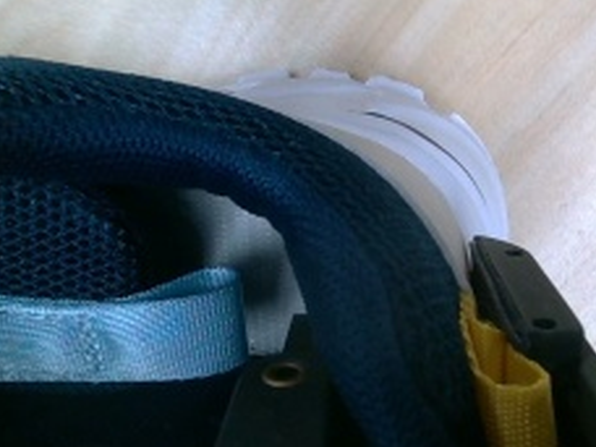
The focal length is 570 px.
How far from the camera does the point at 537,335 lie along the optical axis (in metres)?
0.072

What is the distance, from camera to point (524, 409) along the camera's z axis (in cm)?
6.5

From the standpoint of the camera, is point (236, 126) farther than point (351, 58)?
No

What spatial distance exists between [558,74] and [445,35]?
32mm

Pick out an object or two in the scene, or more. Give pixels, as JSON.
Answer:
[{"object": "navy mesh sneaker", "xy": [77, 171]}]

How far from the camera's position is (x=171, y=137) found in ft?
0.245

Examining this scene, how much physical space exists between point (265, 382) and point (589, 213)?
12.1 centimetres

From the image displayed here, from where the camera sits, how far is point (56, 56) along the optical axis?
0.493 feet

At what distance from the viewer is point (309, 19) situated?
14.6 cm

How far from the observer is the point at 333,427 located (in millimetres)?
66

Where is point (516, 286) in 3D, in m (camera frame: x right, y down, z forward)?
(0.034, 0.010, 0.085)

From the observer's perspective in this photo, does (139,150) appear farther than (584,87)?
No

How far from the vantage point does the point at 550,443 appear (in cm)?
6.5

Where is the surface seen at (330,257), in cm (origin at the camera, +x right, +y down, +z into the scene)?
(0.4, 0.4, 7.3)

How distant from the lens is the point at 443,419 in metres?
0.067

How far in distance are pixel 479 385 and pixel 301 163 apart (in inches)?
1.44

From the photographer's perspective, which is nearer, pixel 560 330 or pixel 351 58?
pixel 560 330
